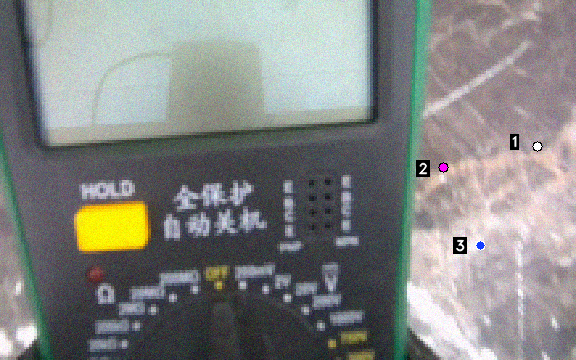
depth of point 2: 13.7 centimeters
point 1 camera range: 14.6 centimeters
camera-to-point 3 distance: 15.2 centimeters
